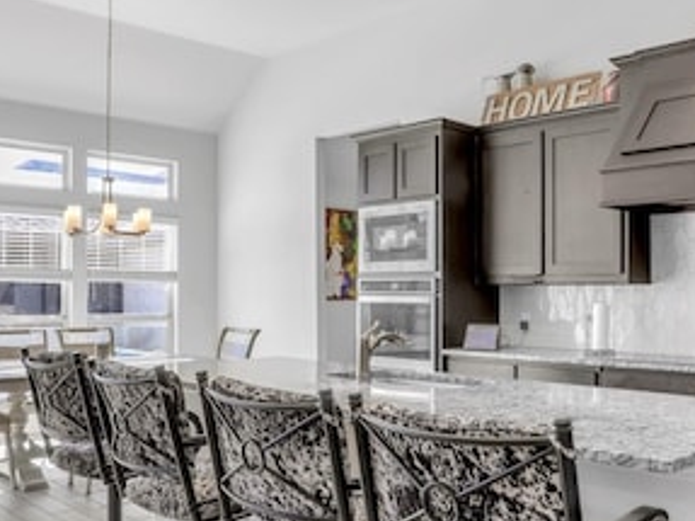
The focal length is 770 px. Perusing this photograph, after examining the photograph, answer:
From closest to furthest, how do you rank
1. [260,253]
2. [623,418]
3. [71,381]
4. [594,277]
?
[623,418], [71,381], [594,277], [260,253]

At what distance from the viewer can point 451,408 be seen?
230cm

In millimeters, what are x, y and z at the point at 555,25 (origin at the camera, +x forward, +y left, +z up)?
(5311, -1440, 1614)

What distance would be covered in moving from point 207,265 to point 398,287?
11.1ft

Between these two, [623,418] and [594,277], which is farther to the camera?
[594,277]

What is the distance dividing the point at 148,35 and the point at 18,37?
1074mm

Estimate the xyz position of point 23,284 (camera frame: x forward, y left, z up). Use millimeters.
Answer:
(7287, 3003, -233)

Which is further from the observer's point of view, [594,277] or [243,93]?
[243,93]

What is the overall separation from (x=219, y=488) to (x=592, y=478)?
3.52 feet

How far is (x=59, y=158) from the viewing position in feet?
25.0

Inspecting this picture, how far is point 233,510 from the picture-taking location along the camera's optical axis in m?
2.32

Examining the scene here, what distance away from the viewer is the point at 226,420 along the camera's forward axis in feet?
7.10

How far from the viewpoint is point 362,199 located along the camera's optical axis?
6.02m

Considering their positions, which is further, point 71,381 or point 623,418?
point 71,381

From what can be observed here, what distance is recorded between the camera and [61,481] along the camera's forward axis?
5.31 meters

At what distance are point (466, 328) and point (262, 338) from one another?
2807 mm

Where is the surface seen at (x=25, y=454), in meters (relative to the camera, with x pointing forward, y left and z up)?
(5.19, 2.14, -1.30)

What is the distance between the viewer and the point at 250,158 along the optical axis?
8035 mm

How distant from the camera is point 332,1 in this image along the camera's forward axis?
6.18 metres

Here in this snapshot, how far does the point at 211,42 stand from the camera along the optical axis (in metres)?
7.21

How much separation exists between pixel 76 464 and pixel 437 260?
9.42 ft

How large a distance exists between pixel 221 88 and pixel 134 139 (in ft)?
3.36

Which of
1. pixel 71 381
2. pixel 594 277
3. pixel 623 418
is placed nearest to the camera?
pixel 623 418
